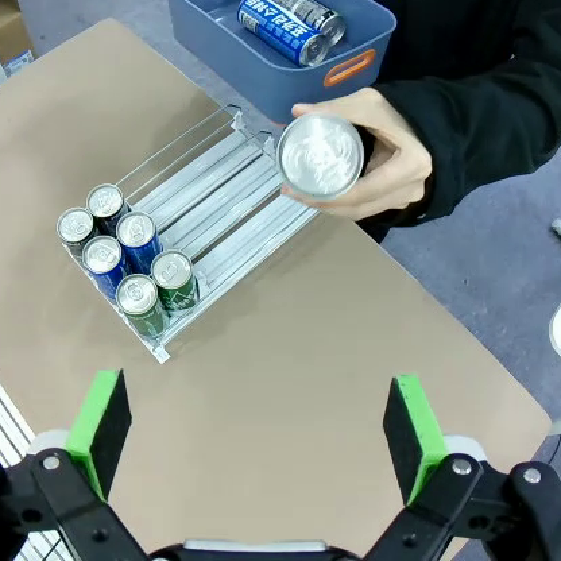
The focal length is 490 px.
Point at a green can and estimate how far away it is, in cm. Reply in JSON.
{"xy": [173, 274], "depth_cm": 59.1}
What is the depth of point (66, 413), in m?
0.65
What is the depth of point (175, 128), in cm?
85.5
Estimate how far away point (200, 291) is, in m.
0.72
